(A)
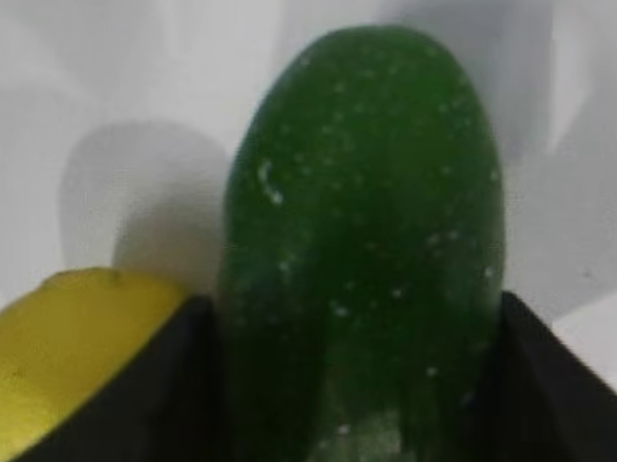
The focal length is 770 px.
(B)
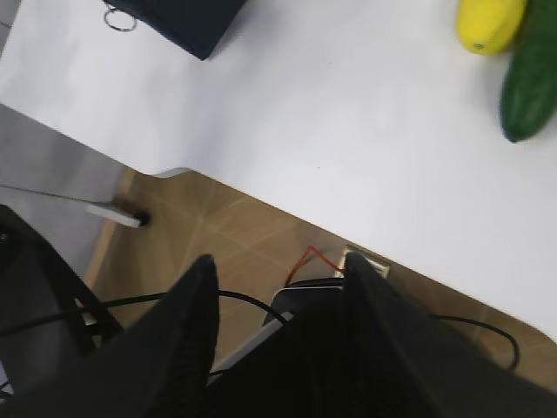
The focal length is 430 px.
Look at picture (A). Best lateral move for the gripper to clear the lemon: right.
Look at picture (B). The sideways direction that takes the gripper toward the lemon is right.
